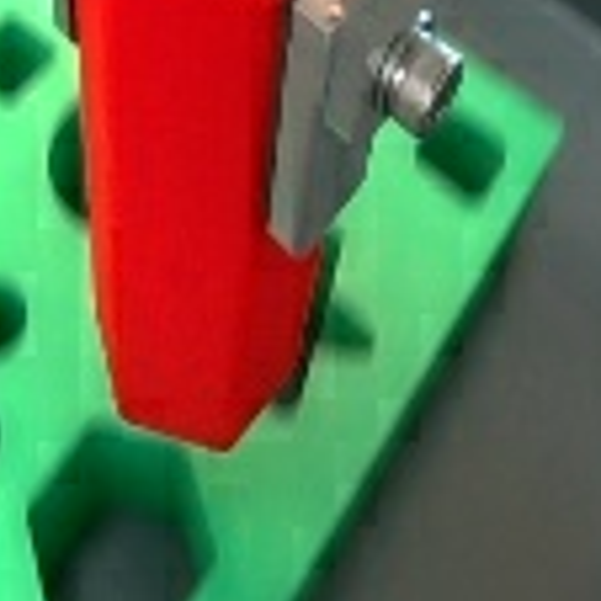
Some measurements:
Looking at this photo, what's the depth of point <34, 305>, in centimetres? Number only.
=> 25.1
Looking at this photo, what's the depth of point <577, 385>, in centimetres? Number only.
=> 32.8
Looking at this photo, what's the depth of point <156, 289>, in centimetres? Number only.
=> 13.6
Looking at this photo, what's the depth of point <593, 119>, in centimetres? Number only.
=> 38.7
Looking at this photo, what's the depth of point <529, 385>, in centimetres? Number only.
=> 32.5
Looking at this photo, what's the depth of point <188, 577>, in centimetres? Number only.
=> 27.1
